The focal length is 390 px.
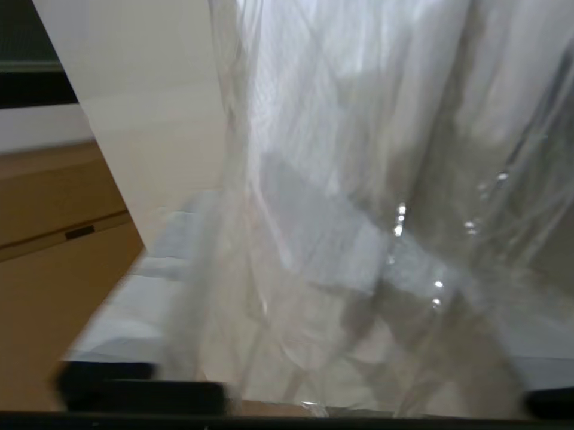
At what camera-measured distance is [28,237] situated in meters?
1.331

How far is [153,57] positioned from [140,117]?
3.8 cm

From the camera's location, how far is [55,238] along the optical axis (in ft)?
4.553

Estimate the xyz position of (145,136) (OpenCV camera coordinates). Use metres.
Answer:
(-0.092, -0.051, 0.251)

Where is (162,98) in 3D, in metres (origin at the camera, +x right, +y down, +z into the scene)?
(-0.076, -0.071, 0.236)

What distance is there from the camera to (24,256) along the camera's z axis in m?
1.301

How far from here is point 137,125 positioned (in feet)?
0.822

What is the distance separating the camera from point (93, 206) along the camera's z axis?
1.523 m

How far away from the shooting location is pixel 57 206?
141.0cm

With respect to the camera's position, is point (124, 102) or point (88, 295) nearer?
point (124, 102)

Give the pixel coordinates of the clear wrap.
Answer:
[375,179]

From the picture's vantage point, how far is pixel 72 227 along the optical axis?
56.58 inches

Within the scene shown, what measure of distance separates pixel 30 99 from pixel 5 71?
1.67 inches

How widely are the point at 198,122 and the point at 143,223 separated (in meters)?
0.095

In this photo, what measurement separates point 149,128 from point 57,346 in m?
1.274

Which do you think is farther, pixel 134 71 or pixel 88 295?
pixel 88 295

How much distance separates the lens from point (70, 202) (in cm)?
147.6
